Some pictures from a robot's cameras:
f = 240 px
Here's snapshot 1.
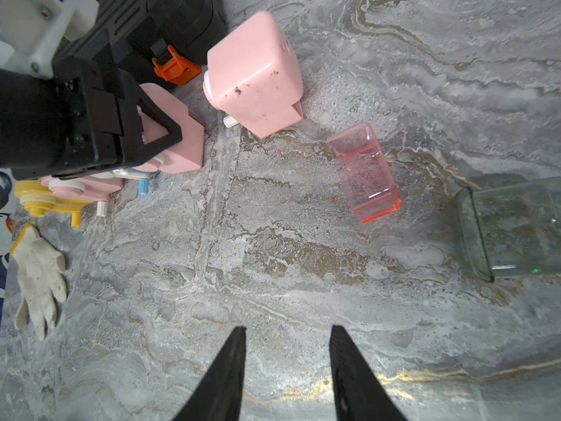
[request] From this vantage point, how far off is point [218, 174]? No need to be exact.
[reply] It's roughly 280 mm from the lens.
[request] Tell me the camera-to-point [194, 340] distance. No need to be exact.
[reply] I'd say 260 mm.
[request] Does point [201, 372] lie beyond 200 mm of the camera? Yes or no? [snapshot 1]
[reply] yes
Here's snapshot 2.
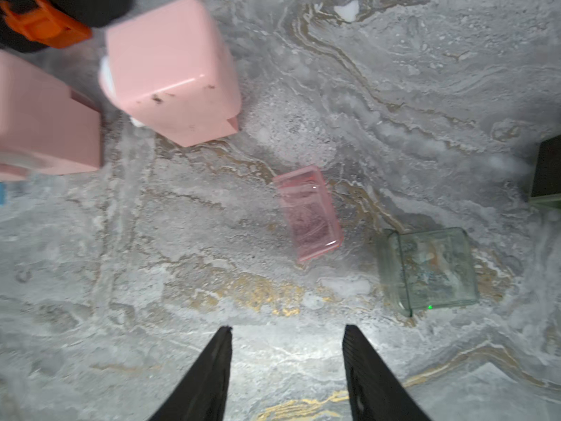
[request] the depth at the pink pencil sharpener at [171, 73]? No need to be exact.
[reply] 135 mm.
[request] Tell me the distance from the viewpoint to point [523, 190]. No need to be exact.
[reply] 174 mm.
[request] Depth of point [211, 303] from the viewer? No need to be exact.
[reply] It's roughly 203 mm from the lens.
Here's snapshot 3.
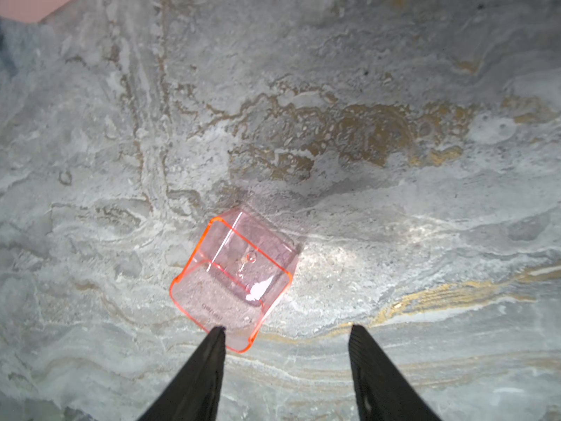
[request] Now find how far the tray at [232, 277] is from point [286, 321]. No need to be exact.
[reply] 45 mm
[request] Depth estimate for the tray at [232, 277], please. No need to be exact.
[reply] 163 mm from the camera.
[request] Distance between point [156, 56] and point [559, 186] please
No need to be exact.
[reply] The distance is about 208 mm.
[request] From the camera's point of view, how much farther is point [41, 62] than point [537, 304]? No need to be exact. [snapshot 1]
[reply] About 35 mm.
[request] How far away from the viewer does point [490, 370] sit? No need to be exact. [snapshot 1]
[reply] It's roughly 146 mm from the lens.
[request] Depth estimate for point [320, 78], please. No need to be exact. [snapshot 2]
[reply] Point [320, 78] sits about 202 mm away.
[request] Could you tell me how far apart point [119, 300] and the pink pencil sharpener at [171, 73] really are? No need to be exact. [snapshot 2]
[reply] My estimate is 185 mm.
